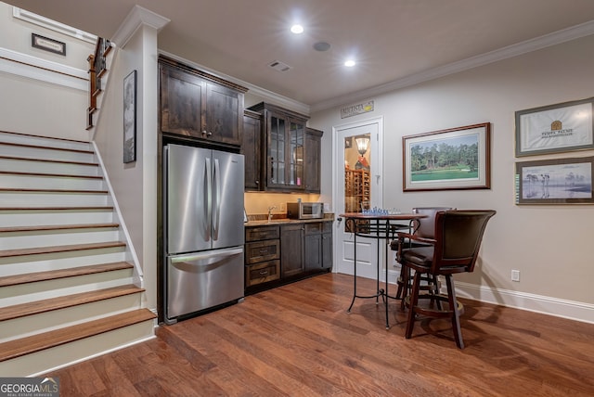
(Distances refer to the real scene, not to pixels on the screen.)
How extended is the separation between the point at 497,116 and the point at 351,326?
291 centimetres

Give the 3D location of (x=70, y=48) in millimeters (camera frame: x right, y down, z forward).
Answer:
(-3703, -2446, 4672)

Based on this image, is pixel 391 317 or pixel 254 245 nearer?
pixel 391 317

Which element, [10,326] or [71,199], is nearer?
[10,326]

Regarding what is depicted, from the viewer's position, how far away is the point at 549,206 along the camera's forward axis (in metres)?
3.02

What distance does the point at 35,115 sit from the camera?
4242 millimetres

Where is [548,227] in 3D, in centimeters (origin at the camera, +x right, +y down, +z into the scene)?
(266, 31, 302)

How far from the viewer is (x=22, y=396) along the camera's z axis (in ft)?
5.68

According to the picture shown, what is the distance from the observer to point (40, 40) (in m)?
4.38

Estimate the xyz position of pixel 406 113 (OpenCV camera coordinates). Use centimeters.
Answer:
(156, -122, 411)

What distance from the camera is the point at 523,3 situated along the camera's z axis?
248 cm

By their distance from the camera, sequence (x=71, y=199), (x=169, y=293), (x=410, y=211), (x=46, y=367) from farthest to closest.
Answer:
(x=410, y=211) > (x=71, y=199) > (x=169, y=293) > (x=46, y=367)

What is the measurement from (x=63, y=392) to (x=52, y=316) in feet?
2.32

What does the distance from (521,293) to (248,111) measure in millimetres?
3960

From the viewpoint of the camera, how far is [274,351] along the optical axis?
223 centimetres

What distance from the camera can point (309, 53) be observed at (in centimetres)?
337

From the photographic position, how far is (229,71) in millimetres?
3893

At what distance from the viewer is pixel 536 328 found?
262cm

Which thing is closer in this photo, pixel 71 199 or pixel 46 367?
pixel 46 367

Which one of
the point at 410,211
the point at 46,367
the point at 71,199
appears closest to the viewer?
the point at 46,367

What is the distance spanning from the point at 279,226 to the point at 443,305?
216 centimetres

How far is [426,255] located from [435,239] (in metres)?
0.28

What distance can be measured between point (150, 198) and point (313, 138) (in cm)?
304
